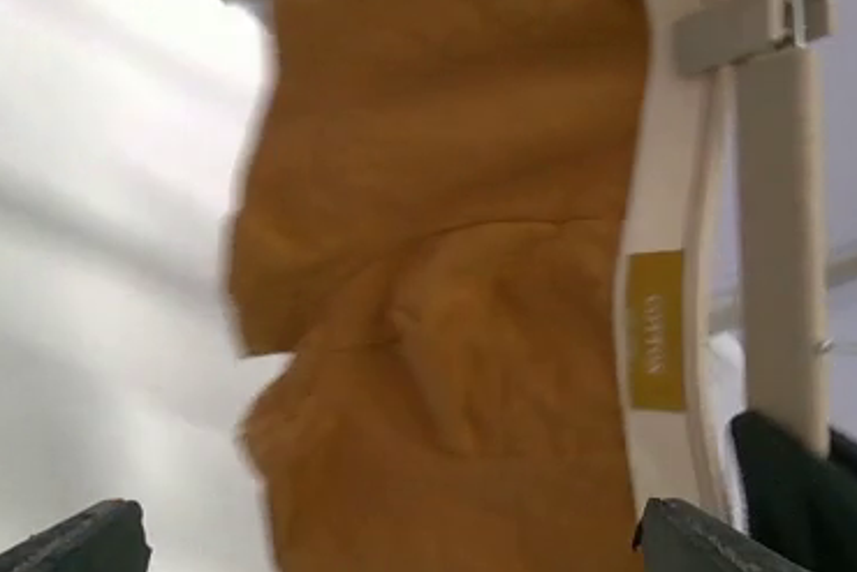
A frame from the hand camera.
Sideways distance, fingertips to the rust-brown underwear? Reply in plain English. The lateral move that lines the hand up with the rust-brown underwear is 1.8 cm right.
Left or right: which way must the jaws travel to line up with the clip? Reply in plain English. To line up with the clip, the gripper must shift right.
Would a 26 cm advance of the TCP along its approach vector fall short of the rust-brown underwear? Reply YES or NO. NO
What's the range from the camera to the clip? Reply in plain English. From the look of it, the clip is 27.8 cm from the camera.
